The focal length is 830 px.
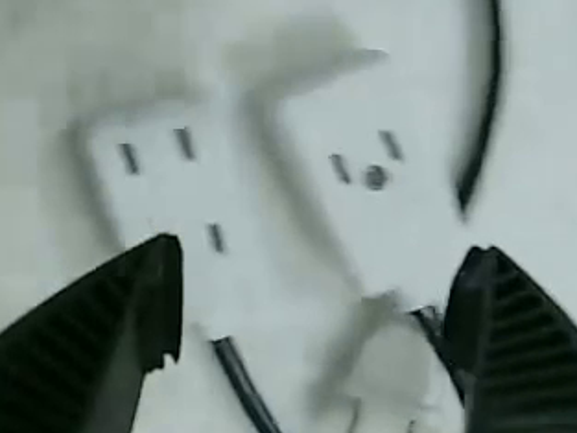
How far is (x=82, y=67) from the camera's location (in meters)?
0.191

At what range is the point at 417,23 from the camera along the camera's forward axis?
20.1 centimetres

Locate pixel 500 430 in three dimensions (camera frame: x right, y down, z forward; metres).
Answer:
(0.023, 0.023, 0.094)

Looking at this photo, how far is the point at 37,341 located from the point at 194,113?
9.9 centimetres

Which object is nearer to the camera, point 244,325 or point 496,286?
point 496,286

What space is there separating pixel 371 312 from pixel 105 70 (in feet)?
0.287

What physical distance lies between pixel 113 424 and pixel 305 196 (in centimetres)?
9.9

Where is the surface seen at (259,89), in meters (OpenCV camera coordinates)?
(-0.007, -0.030, 0.197)

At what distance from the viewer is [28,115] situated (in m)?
0.190

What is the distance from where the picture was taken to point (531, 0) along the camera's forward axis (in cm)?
20.4

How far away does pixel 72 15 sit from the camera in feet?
0.620

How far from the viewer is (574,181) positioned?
0.212 metres

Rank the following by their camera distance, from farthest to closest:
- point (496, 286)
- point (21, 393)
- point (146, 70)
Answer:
point (146, 70)
point (496, 286)
point (21, 393)

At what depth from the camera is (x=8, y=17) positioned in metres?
0.187

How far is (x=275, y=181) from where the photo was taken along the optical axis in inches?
7.91

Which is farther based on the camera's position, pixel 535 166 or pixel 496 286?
pixel 535 166

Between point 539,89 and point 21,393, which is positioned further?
point 539,89

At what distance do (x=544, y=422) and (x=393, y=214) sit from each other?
0.103 m

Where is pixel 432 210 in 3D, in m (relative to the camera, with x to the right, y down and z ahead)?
(0.034, -0.001, 0.199)

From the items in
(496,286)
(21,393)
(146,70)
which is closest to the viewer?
(21,393)

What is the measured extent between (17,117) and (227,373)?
0.259 feet

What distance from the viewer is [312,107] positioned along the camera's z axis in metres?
0.188
